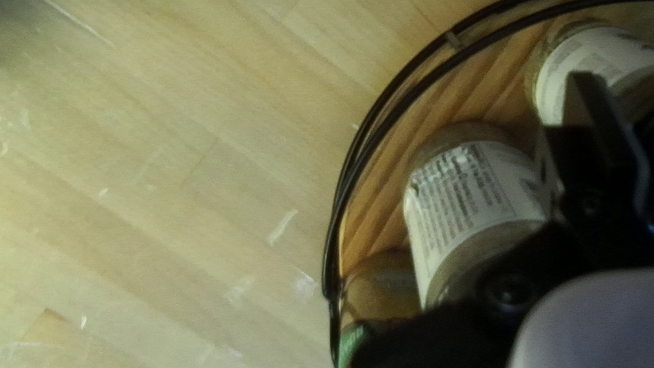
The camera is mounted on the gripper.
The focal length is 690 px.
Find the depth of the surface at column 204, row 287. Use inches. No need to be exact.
13 in
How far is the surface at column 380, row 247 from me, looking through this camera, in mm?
294 mm
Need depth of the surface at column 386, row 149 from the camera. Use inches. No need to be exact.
11 in
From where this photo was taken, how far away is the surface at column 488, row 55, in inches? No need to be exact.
10 in
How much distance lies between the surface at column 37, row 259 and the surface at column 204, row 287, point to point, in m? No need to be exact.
0.07 m
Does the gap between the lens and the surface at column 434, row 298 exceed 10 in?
no
